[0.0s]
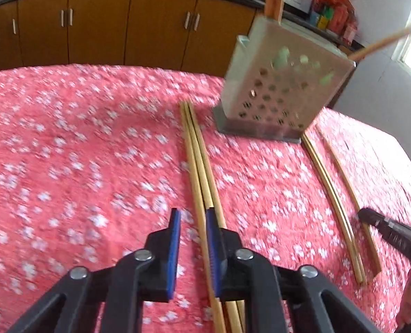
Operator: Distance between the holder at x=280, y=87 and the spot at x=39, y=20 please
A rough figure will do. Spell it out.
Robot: one thousand four hundred nineteen millimetres
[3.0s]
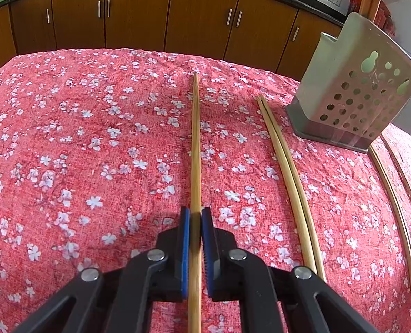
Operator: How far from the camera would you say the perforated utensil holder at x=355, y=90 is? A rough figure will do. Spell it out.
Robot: one hundred fifty-seven millimetres
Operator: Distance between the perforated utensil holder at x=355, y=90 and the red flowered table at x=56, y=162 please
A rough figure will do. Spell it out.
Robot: two hundred seventy millimetres
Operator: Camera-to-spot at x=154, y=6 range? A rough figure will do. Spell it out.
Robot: nine hundred eight millimetres
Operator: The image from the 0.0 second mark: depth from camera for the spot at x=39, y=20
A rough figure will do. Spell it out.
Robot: seven hundred thirty-two millimetres
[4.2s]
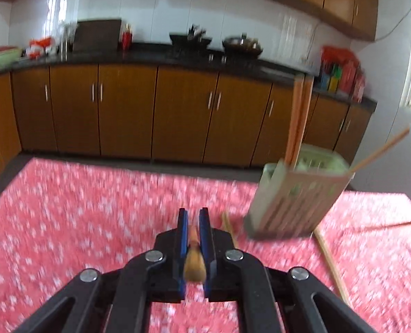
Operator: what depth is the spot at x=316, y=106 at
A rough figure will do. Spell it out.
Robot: one thousand four hundred twenty-seven millimetres
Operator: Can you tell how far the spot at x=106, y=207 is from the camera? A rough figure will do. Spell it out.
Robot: three hundred twelve millimetres
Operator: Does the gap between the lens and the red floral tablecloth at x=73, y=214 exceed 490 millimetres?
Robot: no
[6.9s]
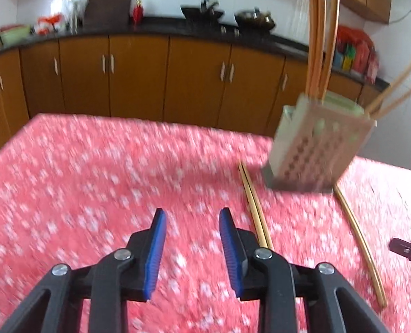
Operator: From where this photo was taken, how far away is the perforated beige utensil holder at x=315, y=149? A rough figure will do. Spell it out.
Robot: two hundred fifty millimetres
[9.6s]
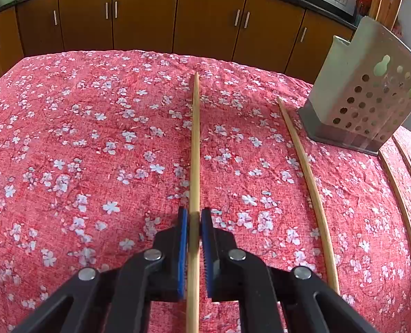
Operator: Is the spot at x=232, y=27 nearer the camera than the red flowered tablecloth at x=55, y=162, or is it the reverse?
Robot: the red flowered tablecloth at x=55, y=162
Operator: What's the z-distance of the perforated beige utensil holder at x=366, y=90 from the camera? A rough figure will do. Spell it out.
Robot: one hundred forty-nine millimetres
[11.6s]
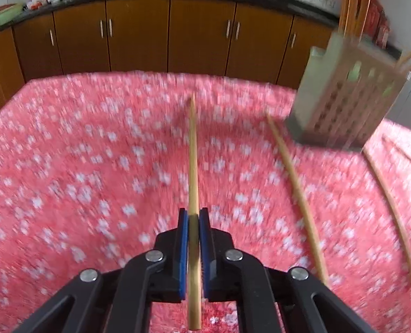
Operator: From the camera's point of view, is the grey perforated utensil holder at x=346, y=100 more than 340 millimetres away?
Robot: no
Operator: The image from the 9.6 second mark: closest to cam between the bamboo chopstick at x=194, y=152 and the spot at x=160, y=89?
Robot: the bamboo chopstick at x=194, y=152
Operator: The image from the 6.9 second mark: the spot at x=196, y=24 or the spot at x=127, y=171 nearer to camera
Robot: the spot at x=127, y=171
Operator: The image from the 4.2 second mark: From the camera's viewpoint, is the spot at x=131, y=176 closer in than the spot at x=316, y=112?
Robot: yes
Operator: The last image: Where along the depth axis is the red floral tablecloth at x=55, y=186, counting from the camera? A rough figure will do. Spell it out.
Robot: one hundred fifty-seven millimetres
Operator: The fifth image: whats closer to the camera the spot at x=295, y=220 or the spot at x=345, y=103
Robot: the spot at x=295, y=220
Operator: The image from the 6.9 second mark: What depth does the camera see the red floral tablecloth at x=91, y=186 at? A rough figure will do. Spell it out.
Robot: two hundred thirty-nine millimetres
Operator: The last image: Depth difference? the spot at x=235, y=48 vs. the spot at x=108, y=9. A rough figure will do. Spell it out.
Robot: two hundred ninety-two millimetres
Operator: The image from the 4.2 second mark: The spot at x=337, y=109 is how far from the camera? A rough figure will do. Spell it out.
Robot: one thousand four hundred fifty-seven millimetres
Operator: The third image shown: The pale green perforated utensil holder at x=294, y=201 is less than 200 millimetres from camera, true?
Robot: no
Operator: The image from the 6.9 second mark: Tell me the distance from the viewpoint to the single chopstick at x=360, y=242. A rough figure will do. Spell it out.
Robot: two hundred thirty-three millimetres
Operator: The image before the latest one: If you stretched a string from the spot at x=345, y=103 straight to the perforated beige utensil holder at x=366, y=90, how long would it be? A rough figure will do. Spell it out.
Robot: twenty-eight millimetres
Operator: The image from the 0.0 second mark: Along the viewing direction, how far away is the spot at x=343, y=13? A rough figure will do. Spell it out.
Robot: one thousand one hundred sixty-five millimetres
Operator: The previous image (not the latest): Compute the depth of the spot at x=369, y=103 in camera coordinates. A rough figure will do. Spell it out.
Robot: one hundred sixty-one millimetres
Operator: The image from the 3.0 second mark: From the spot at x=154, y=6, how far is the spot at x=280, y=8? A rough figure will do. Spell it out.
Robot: seven hundred twenty-nine millimetres
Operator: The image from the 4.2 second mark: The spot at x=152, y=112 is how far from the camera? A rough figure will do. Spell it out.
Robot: one thousand three hundred eight millimetres
